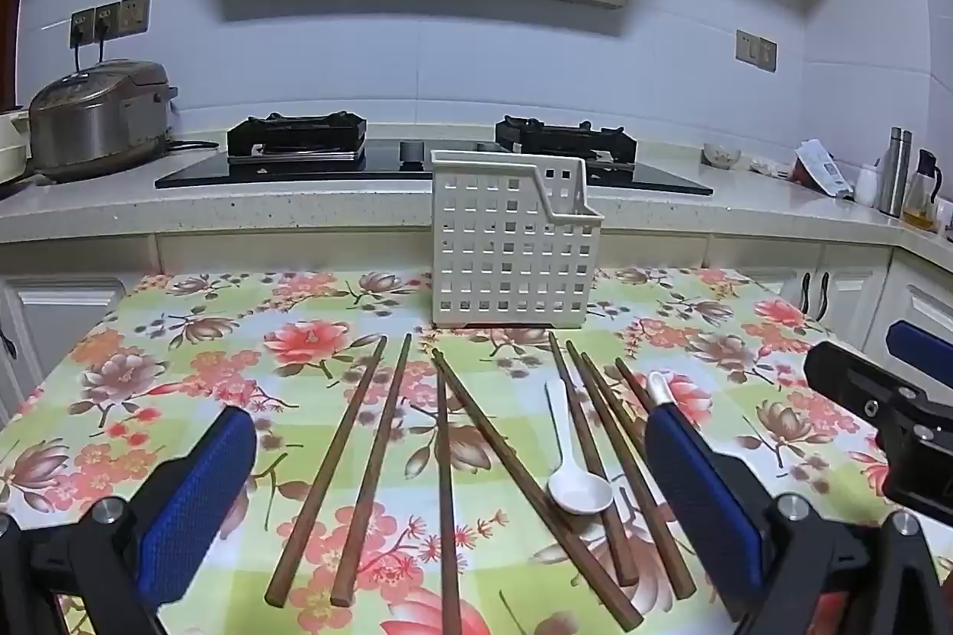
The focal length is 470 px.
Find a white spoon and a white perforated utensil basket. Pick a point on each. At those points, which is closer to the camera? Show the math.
White spoon: at (577, 490), depth ~ 23.0 cm
White perforated utensil basket: at (514, 222), depth ~ 38.3 cm
Compare the depths: 23.0 < 38.3
Answer: white spoon
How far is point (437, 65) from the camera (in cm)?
100.2
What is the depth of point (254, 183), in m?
0.528
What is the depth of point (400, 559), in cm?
19.3
